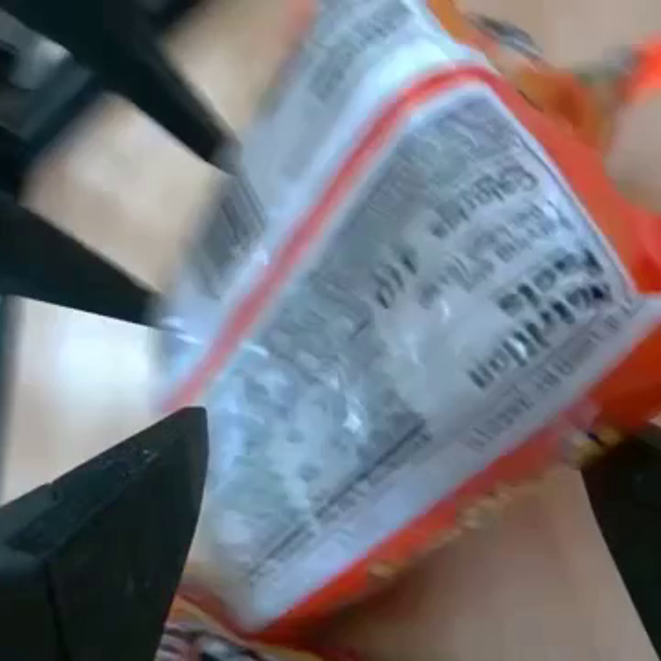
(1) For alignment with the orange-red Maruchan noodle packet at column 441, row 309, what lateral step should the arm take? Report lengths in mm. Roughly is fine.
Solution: 5 right
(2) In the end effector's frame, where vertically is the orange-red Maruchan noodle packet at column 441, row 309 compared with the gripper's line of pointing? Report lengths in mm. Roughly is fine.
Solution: 27 up
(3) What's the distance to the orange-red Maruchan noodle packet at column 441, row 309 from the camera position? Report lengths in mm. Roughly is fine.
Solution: 89
